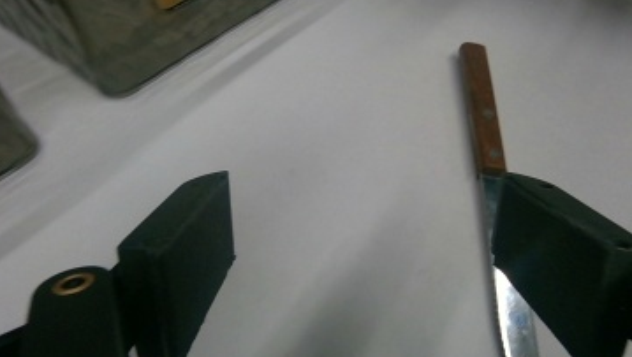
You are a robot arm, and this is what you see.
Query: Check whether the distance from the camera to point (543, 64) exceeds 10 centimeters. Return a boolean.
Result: true
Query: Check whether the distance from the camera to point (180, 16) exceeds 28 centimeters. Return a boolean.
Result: false
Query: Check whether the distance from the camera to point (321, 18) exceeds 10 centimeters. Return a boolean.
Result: true
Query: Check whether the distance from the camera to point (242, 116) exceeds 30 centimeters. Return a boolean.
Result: false
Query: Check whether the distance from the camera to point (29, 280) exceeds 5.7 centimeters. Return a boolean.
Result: true
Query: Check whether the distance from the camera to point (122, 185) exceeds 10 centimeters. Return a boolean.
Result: true
